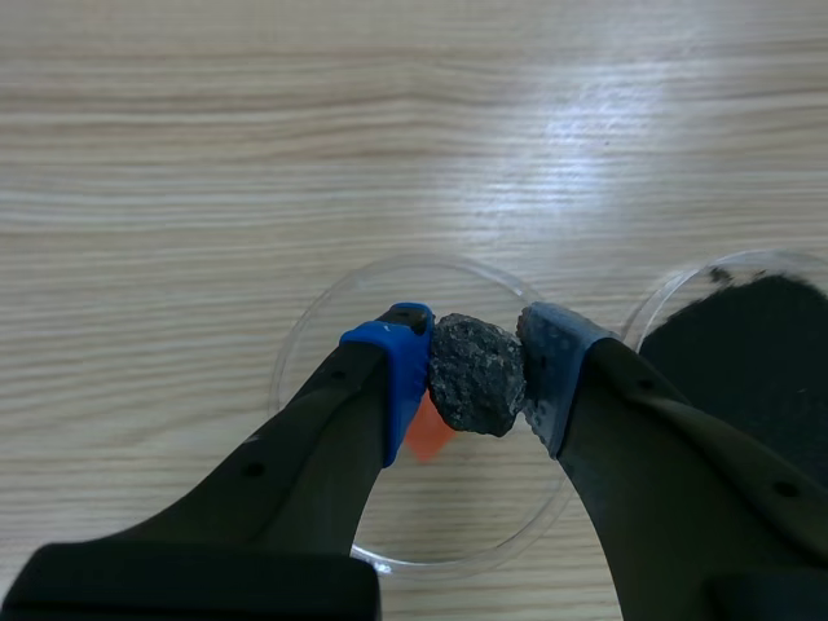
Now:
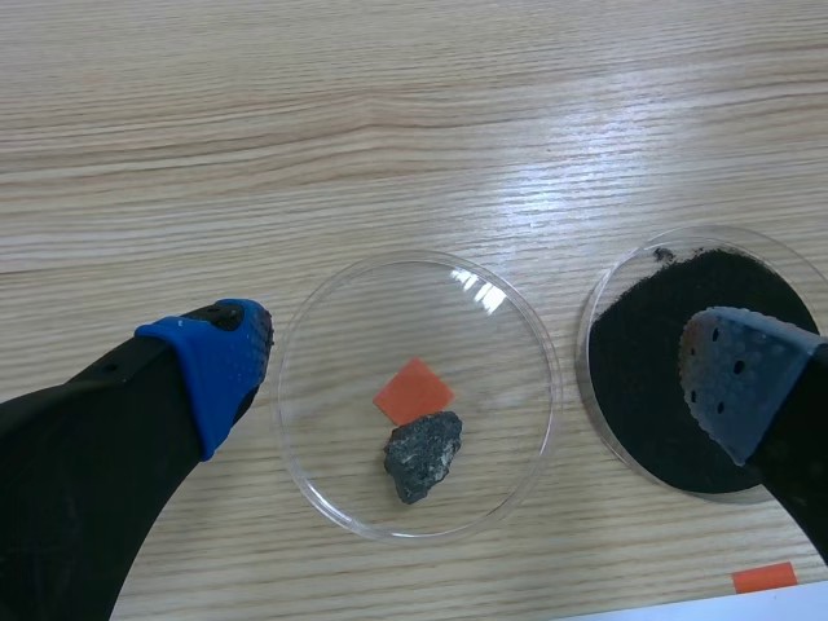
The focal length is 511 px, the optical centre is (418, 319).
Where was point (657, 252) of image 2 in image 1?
[715, 272]
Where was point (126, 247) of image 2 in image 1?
[115, 216]
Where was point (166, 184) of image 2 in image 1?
[165, 144]
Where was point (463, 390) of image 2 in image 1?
hidden
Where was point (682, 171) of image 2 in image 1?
[751, 181]
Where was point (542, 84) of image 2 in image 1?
[607, 64]
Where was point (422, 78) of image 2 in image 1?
[471, 43]
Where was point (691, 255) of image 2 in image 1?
[750, 279]
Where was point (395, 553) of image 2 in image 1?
[401, 578]
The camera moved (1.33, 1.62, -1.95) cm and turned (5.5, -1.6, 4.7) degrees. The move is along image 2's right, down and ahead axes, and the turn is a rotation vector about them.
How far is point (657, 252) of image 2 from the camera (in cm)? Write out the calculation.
In image 1: (715, 272)
Lens distortion: small
With the camera's turn undone = (715, 272) rotated by (-5.5, 1.6, -4.7) degrees = (729, 296)
Parallax in x = 729 - 657 = 72 px
Pixels from centre = 729 - 418 = 311 px
Depth = (focal length * move right - pixels from centre * move ahead) / parallax = (511 * 1.33 - 311 * (-1.95)) / 72 = (679.63 - (-606.45)) / 72 = 1286.08 / 72 = 17.9 cm
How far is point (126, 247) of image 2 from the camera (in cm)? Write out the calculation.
In image 1: (115, 216)
Lens distortion: small
With the camera's turn undone = (115, 216) rotated by (-5.5, 1.6, -4.7) degrees = (132, 291)
Parallax in y = 291 - 247 = 44 px
Pixels from centre = 291 - 319 = -28 px
Depth = (focal length * move down - pixels from centre * move ahead) / parallax = (511 * 1.62 - (-28) * (-1.95)) / 44 = (827.82 - 54.6) / 44 = 773.22 / 44 = 17.6 cm
